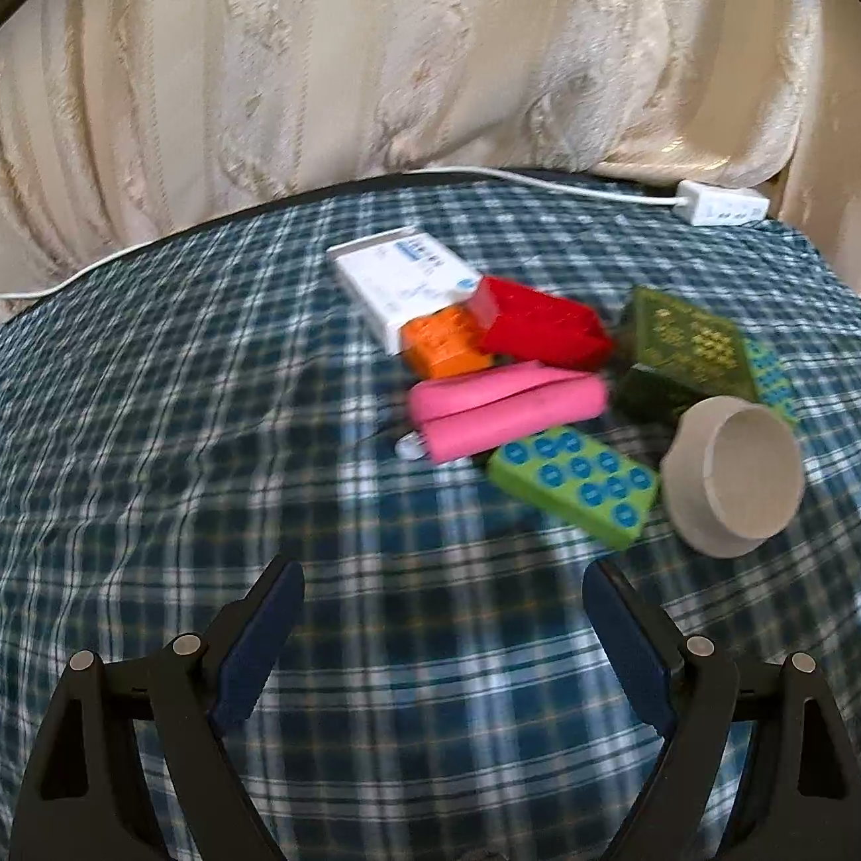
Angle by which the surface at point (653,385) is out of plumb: 0°
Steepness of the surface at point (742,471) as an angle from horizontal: 24°
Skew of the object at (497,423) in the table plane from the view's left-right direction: 21°
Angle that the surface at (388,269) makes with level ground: 1°
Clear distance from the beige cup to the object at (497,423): 1.2 in
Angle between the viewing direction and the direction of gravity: 38°
